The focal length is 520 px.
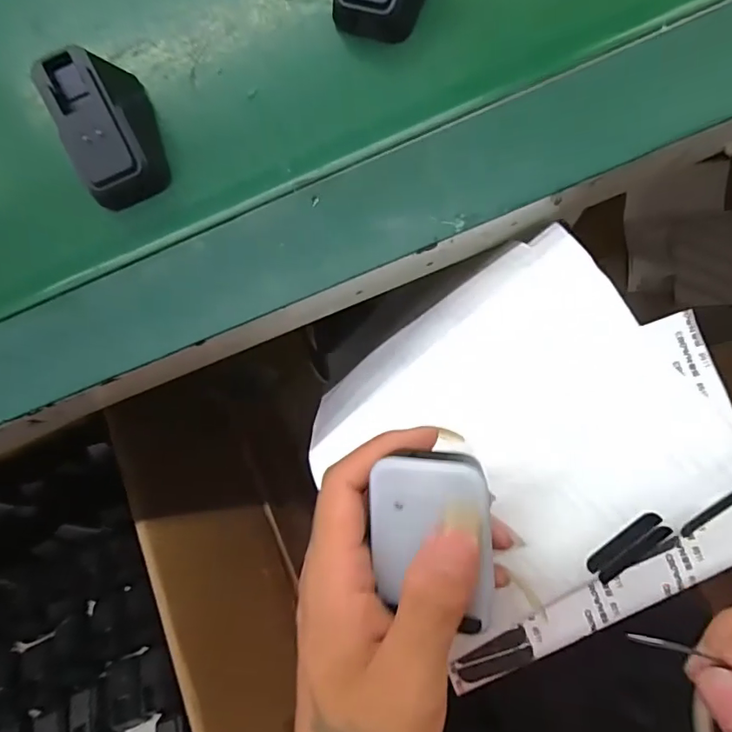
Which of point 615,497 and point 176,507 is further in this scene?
point 176,507

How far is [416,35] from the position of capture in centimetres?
26.6

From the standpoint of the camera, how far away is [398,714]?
170 mm

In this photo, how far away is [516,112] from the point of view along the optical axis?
245mm

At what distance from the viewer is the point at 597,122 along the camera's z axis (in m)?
0.243

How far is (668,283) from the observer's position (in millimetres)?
905

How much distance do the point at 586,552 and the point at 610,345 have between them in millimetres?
93

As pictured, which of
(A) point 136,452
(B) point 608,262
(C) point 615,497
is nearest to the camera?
(C) point 615,497

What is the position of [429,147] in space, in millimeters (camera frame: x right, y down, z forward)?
(31, -105, 247)

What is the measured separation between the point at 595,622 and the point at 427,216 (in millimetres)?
206

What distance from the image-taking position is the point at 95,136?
250 mm

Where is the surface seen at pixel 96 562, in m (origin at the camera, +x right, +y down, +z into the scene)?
(-0.316, 0.231, 0.605)

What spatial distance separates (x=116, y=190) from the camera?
10.46 inches

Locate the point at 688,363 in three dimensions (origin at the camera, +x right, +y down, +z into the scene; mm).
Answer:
(148, -1, 236)

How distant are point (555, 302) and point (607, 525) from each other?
0.335 feet

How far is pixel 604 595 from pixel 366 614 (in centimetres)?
12.6

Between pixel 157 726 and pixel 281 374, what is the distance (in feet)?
1.396

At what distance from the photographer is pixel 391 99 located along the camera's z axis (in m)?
0.269

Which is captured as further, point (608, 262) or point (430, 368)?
point (608, 262)

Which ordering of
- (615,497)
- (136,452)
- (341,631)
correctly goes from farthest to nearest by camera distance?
(136,452), (615,497), (341,631)

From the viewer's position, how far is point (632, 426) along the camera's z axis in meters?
0.227

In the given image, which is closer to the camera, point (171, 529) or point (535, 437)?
point (535, 437)

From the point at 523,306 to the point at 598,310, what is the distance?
1.30 inches
